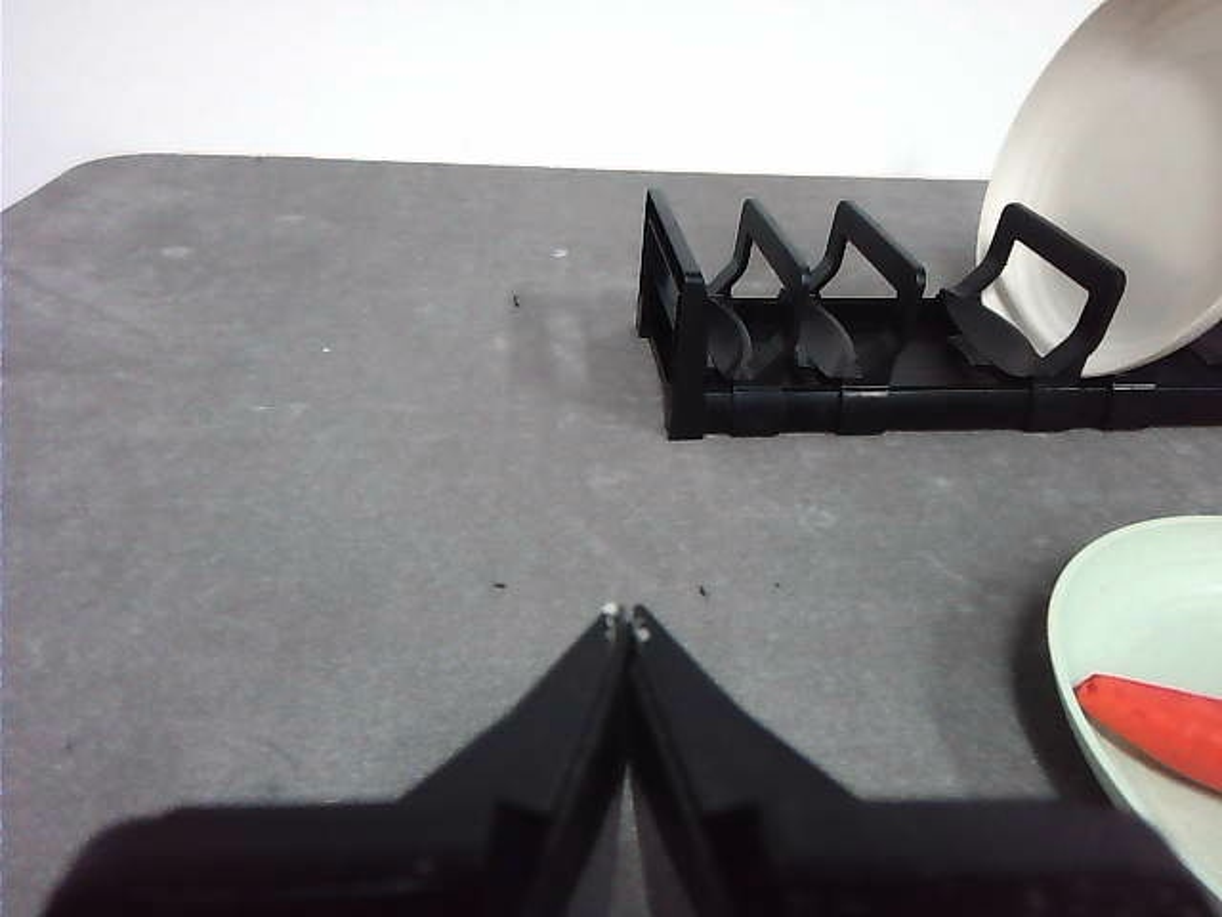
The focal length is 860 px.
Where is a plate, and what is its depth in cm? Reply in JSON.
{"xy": [1146, 633], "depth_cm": 29.9}
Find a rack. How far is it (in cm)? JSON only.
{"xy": [860, 362], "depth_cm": 42.6}
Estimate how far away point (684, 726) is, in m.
0.091
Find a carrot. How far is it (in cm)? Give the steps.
Position in the image: (1161, 723)
Endpoints: (1143, 758), (1159, 685)
Size in the image = sqrt((1159 - 1143)**2 + (758 - 685)**2) = 75 px
True size ~ 2.2 cm
Depth = focal length * true size / size in the image = 860 * 2.2 / 75 = 25.2 cm
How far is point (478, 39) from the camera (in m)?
0.689
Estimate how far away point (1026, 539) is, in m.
0.354
